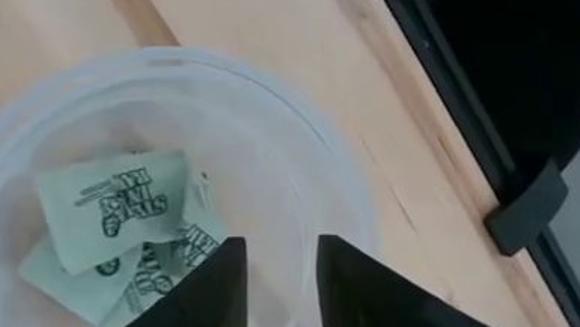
What's the z-distance of pixel 107,211 from the camera? Give it in centimeters.
16.0 cm
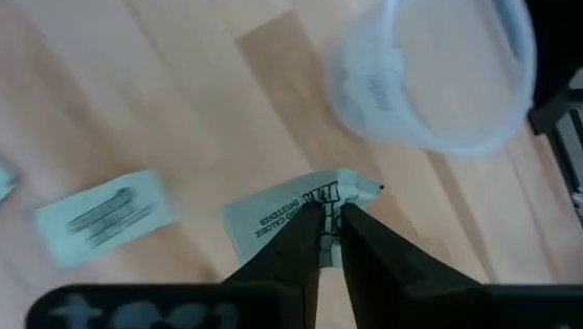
What's the z-distance of pixel 67,197 from the camera? Give it in centimeters.
17.9 cm
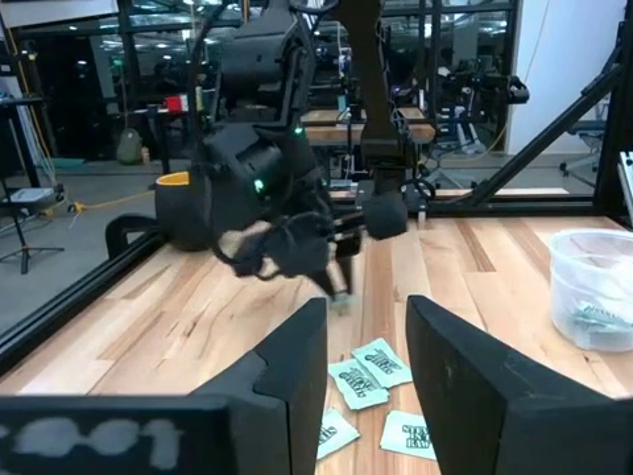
What's the z-distance of pixel 63,251 from the camera? Give it in centimeters.
294.6 cm
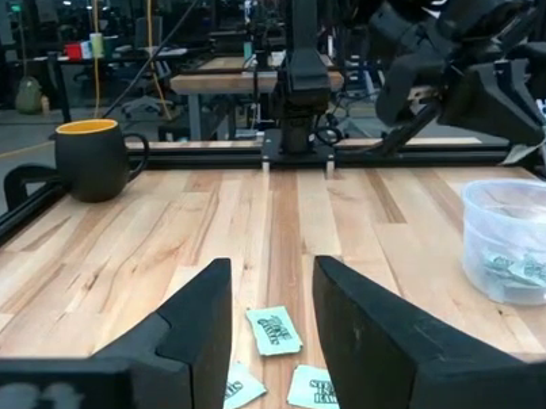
What's the z-distance of pixel 462,100 from the camera? Give it in centimeters.
38.4 cm
